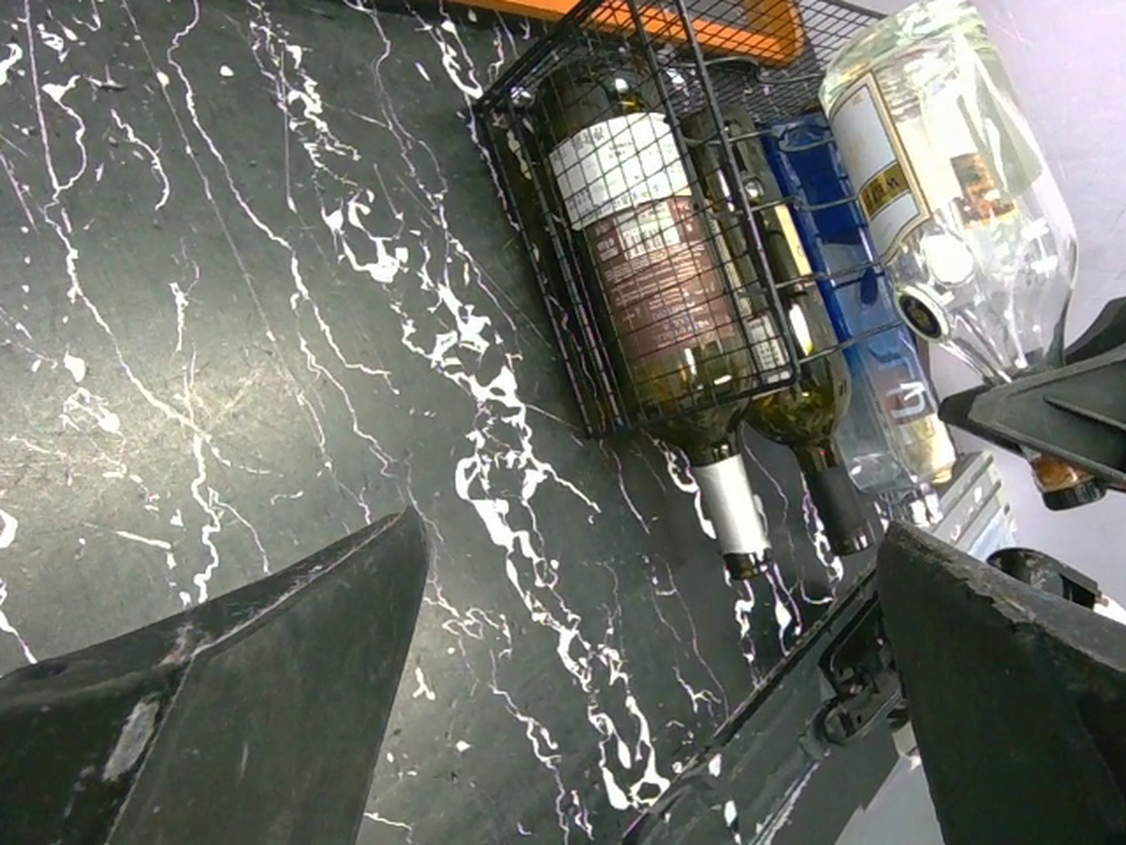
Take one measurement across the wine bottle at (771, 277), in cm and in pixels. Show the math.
Physical span ≈ 29.7 cm
Edges: (733, 106), (832, 548)
Span in the image = √((832 - 733)² + (548 - 106)²) = 453 px
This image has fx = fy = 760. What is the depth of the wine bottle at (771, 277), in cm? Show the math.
Depth = focal length × physical span / span in the image = 760 × 29.7 / 453 = 49.8 cm
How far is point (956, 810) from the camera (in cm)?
10.6
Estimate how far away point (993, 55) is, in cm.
38.7
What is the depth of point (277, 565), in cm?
30.5
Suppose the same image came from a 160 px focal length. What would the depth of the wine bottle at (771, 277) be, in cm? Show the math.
Depth = focal length × physical span / span in the image = 160 × 29.7 / 453 = 10.5 cm
